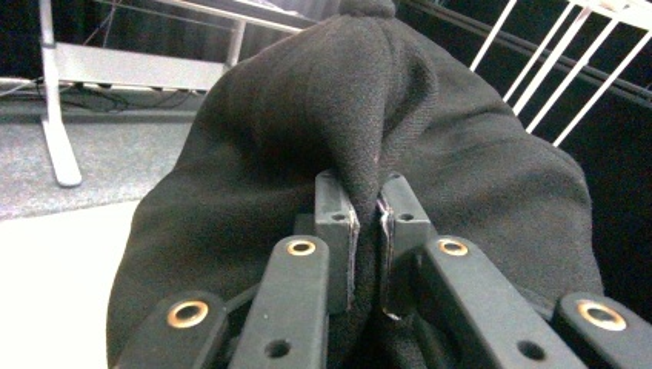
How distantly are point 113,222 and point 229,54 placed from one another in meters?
1.36

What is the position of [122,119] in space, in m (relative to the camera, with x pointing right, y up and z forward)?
(-1.035, 0.334, 1.683)

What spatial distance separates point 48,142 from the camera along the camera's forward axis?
4.310ft

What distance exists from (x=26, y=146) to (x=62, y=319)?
1.39 m

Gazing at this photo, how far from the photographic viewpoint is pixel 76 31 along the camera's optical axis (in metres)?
1.46

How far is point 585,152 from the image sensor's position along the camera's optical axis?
107.8 centimetres

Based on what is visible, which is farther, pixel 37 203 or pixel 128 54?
pixel 128 54

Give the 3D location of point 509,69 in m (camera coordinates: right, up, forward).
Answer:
(0.656, 0.411, 1.185)

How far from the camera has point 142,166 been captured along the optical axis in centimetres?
144.0

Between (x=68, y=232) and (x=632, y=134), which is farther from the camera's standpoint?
(x=632, y=134)

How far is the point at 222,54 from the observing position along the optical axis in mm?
1879

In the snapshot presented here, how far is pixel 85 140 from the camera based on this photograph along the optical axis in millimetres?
1456

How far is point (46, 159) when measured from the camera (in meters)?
1.29

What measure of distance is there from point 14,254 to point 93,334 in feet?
0.43

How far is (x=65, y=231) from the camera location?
396 millimetres

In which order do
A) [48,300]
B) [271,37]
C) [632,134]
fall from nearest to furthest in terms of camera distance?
[48,300]
[632,134]
[271,37]

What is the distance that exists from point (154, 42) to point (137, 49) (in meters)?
0.09
